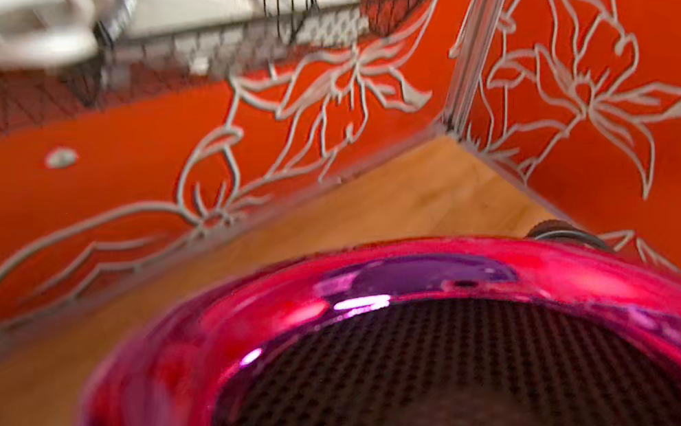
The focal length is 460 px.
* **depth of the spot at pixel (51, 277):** 504 millimetres
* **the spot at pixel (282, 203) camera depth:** 648 millimetres
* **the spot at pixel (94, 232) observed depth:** 506 millimetres
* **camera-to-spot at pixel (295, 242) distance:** 586 millimetres
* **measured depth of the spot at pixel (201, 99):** 499 millimetres
